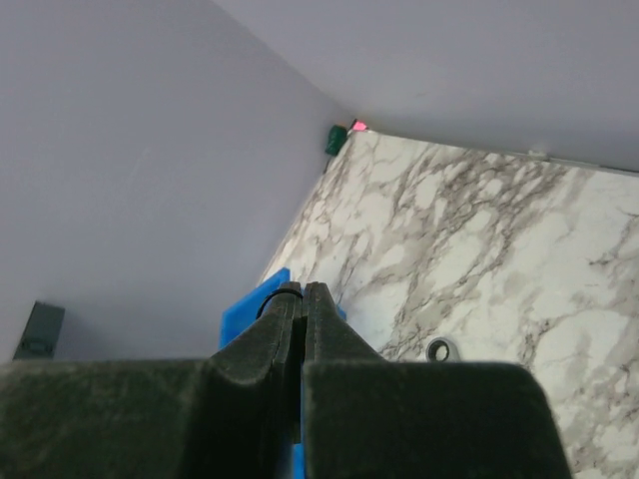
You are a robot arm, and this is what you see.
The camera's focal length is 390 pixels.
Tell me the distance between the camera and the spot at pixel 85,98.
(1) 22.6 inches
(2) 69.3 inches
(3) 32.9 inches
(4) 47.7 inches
(1)
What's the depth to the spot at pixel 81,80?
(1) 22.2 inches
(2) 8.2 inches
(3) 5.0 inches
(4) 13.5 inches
(1)
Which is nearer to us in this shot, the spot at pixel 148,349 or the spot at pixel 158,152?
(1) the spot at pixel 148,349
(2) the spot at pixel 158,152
(2)
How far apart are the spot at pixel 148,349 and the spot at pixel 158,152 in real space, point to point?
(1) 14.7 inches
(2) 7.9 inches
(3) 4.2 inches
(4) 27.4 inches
(1)
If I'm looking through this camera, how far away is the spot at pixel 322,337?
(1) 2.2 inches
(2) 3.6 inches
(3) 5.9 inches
(2)
